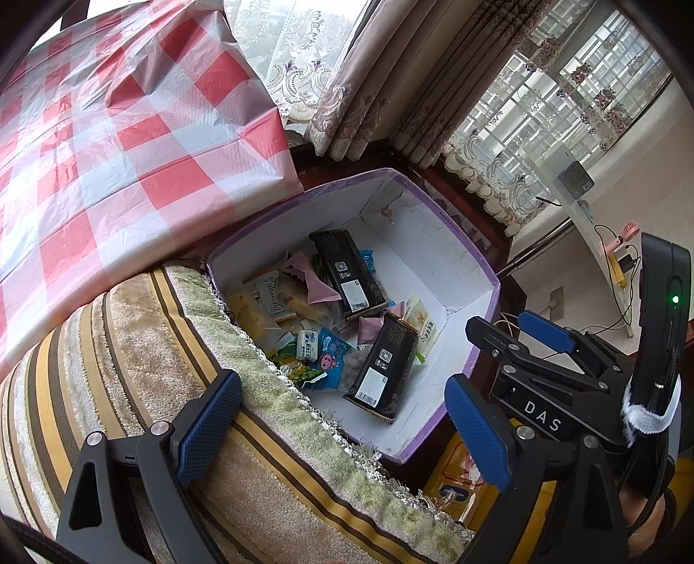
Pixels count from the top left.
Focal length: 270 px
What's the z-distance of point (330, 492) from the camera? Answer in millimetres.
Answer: 87 millimeters
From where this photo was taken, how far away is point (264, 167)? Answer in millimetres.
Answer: 221 millimeters
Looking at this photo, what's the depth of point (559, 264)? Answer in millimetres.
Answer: 1102 millimeters
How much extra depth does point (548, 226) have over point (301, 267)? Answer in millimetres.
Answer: 867 millimeters
